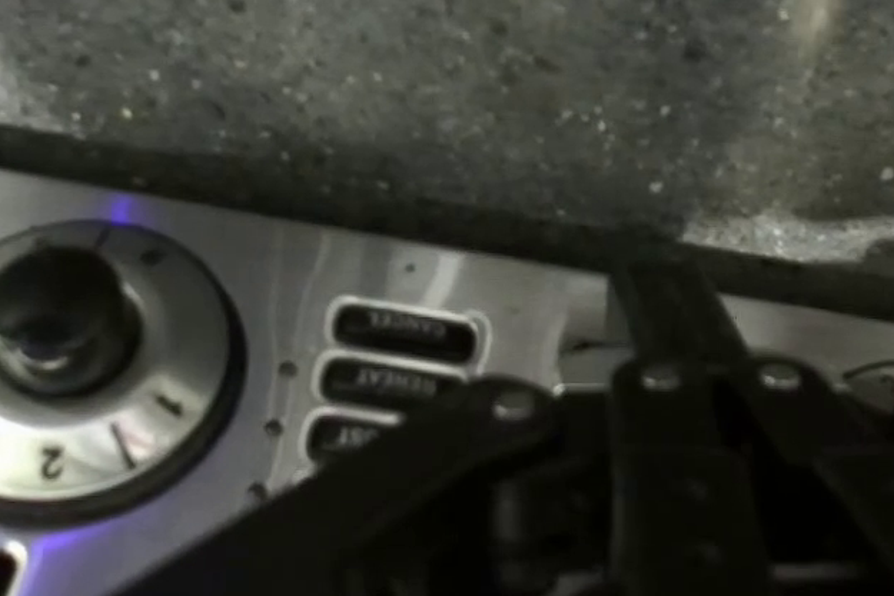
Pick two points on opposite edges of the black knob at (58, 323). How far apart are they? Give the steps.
Physical size ≈ 2.1 cm
Opposite edges: (25, 256), (91, 389)
Apparent size = √((91 - 25)² + (389 - 256)²) = 148 px
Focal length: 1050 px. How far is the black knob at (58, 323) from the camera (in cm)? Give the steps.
Distance = focal length · physical size / apparent size = 1050 · 2.1 / 148 = 14.9 cm
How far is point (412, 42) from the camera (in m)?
0.167
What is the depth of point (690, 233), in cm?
20.1
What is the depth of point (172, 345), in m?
0.159
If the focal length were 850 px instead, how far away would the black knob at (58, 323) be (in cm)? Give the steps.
Distance = focal length · physical size / apparent size = 850 · 2.1 / 148 = 12.1 cm
